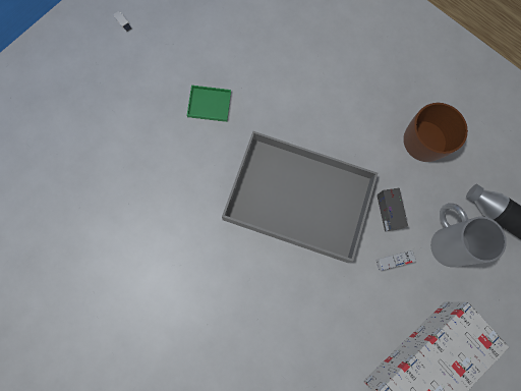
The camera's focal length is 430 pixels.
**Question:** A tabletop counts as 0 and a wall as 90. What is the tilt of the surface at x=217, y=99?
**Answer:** approximately 0°

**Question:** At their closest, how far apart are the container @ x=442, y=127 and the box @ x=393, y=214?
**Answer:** approximately 7.7 centimetres

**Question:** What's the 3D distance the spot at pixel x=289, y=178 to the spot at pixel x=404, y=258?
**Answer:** approximately 24.3 centimetres

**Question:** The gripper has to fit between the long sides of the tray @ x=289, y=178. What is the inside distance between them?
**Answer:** approximately 15.6 centimetres

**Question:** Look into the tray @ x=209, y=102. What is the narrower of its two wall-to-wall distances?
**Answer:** approximately 5.7 centimetres

